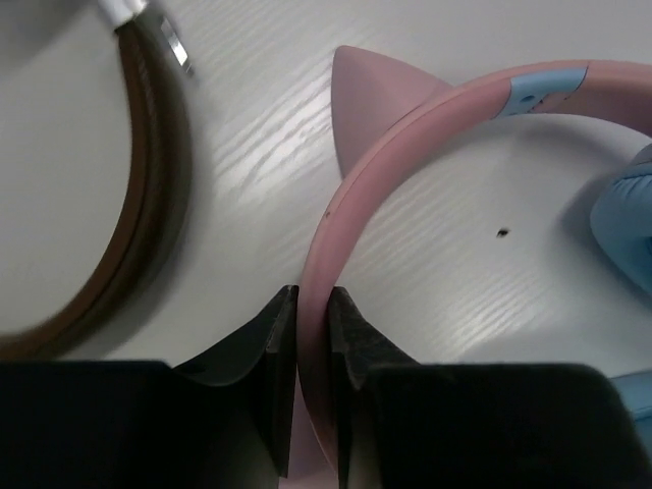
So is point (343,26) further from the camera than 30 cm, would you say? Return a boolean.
False
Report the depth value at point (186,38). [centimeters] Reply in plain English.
It's about 14.4 cm away.
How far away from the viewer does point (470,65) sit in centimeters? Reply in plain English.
I'd estimate 15.4 cm.
